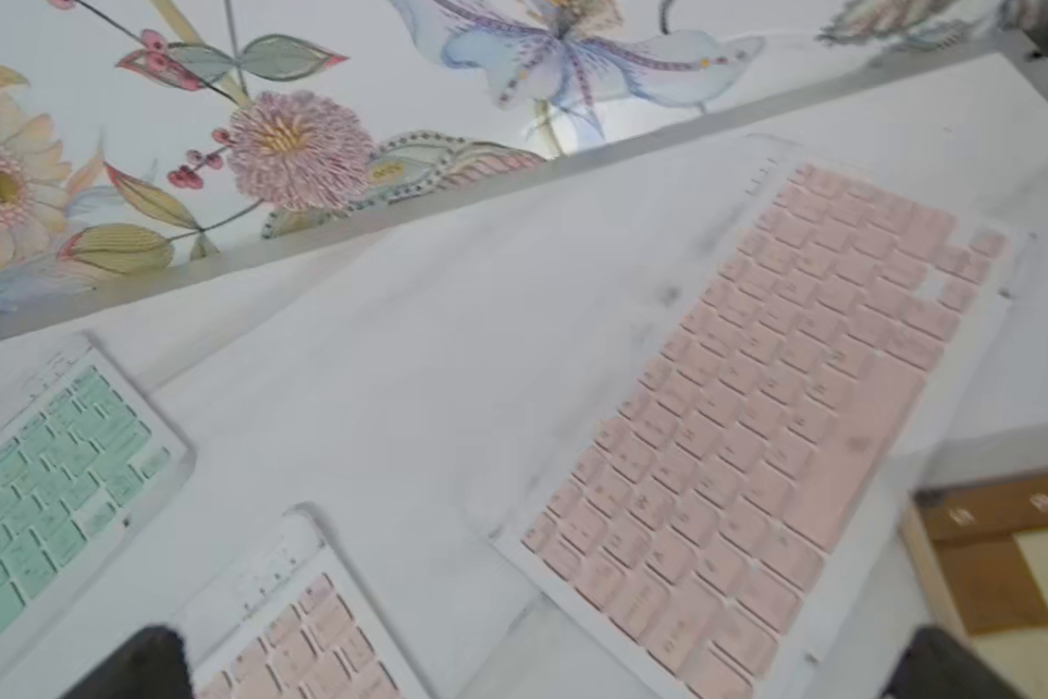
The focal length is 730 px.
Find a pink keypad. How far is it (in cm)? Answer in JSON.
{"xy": [752, 431], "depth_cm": 31.0}
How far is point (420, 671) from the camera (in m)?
0.286
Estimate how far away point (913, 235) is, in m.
0.351
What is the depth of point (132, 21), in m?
0.396
